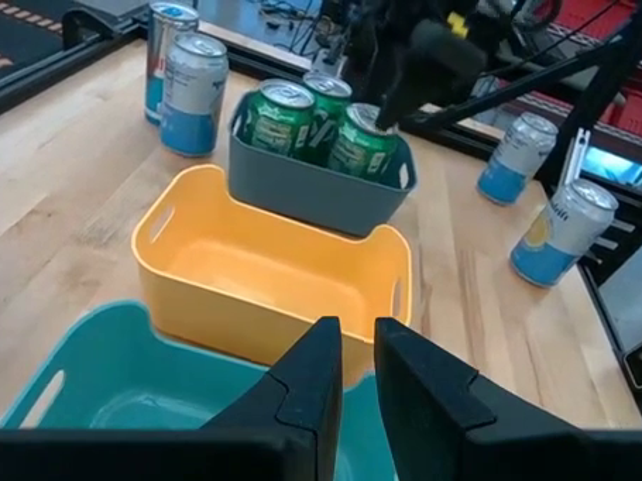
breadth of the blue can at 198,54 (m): 0.061
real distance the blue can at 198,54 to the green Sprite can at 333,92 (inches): 5.7
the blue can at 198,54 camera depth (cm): 46.6
